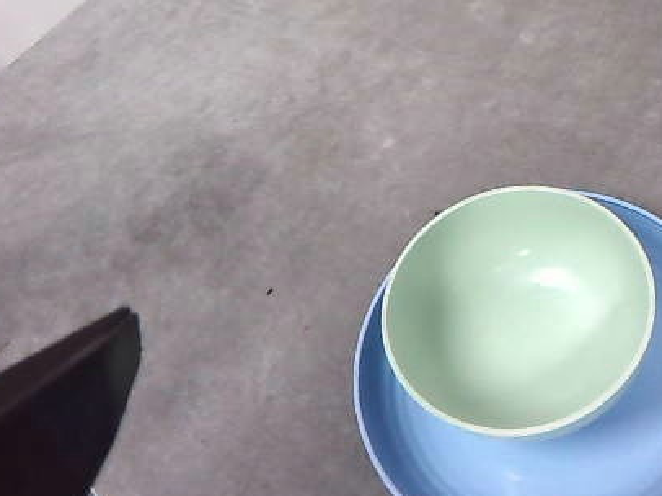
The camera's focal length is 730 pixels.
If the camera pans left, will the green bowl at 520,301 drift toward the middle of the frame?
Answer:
no
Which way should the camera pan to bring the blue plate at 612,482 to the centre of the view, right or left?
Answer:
right
